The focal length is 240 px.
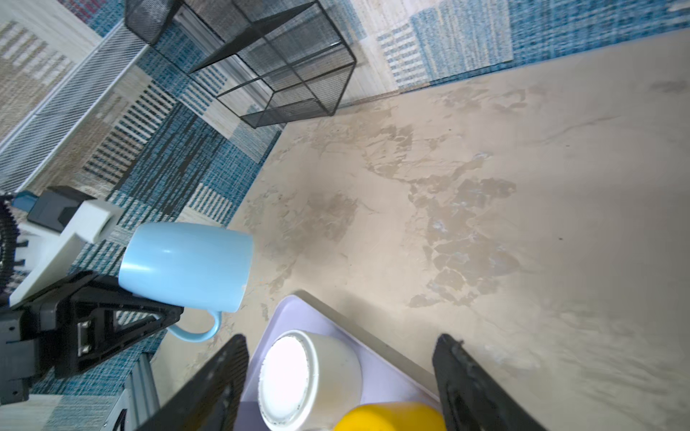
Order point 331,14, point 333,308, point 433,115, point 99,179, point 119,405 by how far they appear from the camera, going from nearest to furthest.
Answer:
point 333,308
point 433,115
point 331,14
point 99,179
point 119,405

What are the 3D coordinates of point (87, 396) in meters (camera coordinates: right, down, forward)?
(-0.600, 0.409, 0.574)

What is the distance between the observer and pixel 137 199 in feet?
1.939

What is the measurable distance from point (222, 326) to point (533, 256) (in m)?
0.513

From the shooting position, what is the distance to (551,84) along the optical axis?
30.0cm

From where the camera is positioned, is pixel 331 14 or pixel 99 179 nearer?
pixel 331 14

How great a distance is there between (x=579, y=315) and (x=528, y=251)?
0.194ft

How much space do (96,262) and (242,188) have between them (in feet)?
1.212

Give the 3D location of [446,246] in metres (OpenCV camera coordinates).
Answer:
(0.124, 0.037, 0.285)

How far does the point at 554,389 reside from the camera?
0.610ft

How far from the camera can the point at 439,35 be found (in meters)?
0.384

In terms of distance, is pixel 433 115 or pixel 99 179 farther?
pixel 99 179

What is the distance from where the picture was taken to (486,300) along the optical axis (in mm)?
238

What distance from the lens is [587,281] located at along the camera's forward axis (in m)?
0.202

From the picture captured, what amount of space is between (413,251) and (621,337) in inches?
6.99

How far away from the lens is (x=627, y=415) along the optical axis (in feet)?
0.532

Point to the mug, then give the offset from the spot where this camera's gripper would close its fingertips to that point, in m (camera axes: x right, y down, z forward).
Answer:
(187, 265), offset (-0.143, -0.004, 0.133)

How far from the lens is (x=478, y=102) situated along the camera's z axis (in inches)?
13.89
